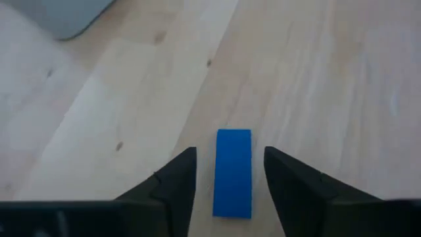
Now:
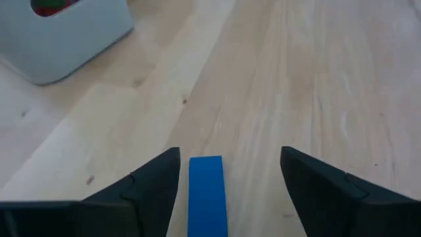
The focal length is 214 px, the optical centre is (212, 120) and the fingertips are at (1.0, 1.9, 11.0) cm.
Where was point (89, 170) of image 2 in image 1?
[117, 137]
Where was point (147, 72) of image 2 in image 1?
[167, 25]
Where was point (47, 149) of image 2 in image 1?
[75, 113]
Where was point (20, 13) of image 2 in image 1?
out of view
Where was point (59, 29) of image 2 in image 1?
out of view
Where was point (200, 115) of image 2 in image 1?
[226, 80]
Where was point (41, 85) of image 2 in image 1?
[61, 40]
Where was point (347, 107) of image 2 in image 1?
[402, 76]
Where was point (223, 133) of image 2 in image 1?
[251, 101]
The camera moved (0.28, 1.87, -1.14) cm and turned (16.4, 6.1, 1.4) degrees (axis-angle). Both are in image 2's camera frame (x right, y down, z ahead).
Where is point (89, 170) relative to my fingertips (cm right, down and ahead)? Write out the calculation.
In image 1: (117, 137)
Lens distortion: small
Corrected for the turn = (117, 137) rotated by (-16.4, -6.1, -1.4) degrees = (81, 208)
Shift in y = 208 - 170 = 38 px
Pixels from centre = 208 - 120 = 88 px
Depth = (focal length * move down - pixels from centre * move ahead) / shift = (214 * 1.87 - 88 * (-1.14)) / 38 = (400.18 - (-100.32)) / 38 = 500.5 / 38 = 13.2 cm
Right of the camera = (x - centre x) * depth / focal length = (89 - 212) * 13.2 / 214 = -7.6 cm
Down from the camera = (y - centre y) * depth / focal length = (170 - 120) * 13.2 / 214 = 3.1 cm
From the fingertips = (right, down, depth) - fingertips = (-7.6, 3.1, 13.2) - (1.0, 1.9, 11.0) = (-8.6, 1.2, 2.2) cm
Between the fingers? no
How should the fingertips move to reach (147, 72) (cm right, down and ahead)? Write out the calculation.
In image 1: (167, 25)
Lens distortion: small
Corrected for the turn = (167, 25) rotated by (-16.4, -6.1, -1.4) degrees = (146, 91)
Shift in y = 91 - 72 = 19 px
Pixels from centre = 91 - 120 = -29 px
Depth = (focal length * move down - pixels from centre * move ahead) / shift = (214 * 1.87 - (-29) * (-1.14)) / 19 = (400.18 - 33.06) / 19 = 367.12 / 19 = 19.3 cm
Right of the camera = (x - centre x) * depth / focal length = (147 - 212) * 19.3 / 214 = -5.9 cm
Down from the camera = (y - centre y) * depth / focal length = (72 - 120) * 19.3 / 214 = -4.3 cm
From the fingertips = (right, down, depth) - fingertips = (-5.9, -4.3, 19.3) - (1.0, 1.9, 11.0) = (-6.9, -6.2, 8.3) cm
Between the fingers? no
